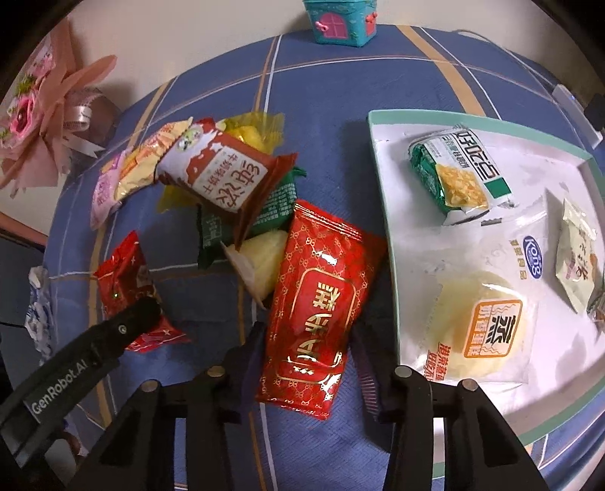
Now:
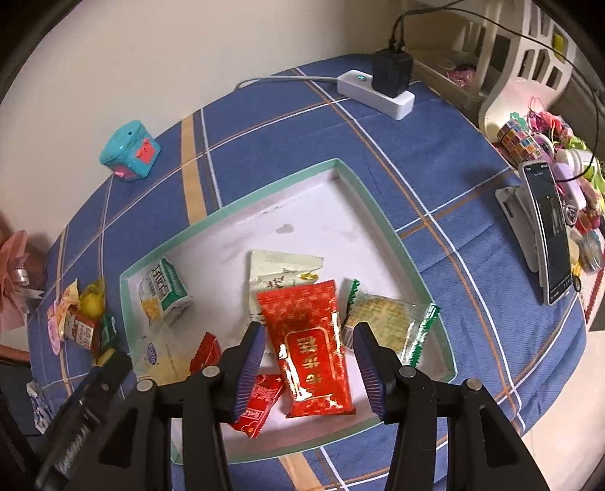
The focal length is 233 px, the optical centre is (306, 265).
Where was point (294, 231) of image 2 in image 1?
[569, 192]
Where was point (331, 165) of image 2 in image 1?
[586, 158]
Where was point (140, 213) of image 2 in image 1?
[366, 71]
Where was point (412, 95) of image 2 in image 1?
out of view
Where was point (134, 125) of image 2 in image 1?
out of view
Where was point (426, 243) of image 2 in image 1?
out of view
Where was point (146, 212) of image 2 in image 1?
[380, 74]
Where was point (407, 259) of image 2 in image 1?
out of view
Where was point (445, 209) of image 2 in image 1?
out of view
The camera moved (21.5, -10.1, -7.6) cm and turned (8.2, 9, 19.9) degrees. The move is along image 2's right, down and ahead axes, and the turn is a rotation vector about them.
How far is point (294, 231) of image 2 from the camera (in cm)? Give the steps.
Match in image 1: (569, 192)
Lens distortion: too large to triangulate
Depth by eye ≈ 22.9 cm
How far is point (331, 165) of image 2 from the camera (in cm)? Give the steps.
Match in image 1: (586, 158)
Lens distortion: too large to triangulate
Depth by eye ≈ 22.2 cm
